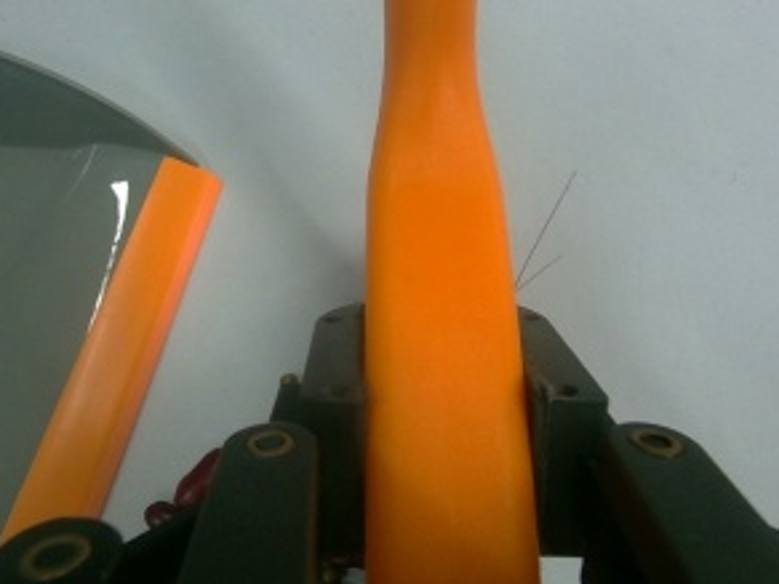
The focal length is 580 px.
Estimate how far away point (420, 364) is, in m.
0.08
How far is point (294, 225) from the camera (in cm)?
16.0
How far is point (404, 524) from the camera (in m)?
0.07
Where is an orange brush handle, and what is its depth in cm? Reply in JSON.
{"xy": [452, 521], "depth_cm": 7.4}
